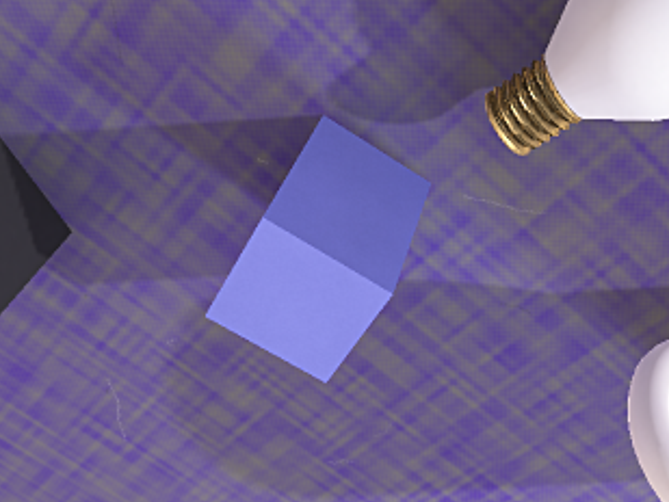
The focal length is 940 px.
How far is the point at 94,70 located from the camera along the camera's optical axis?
260 mm

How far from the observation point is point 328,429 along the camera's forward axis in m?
0.312

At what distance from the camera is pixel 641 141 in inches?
9.03

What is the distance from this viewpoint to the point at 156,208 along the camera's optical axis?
0.279m

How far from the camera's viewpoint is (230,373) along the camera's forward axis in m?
0.309

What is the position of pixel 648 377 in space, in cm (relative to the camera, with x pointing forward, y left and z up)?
(20.8, -7.2, -2.9)

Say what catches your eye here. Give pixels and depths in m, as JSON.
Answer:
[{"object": "bulb", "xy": [628, 42], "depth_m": 0.181}, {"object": "block", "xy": [323, 252], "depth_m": 0.210}]

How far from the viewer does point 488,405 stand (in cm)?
28.9

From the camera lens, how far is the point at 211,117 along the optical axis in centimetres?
25.8

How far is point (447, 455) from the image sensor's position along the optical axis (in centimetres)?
30.6
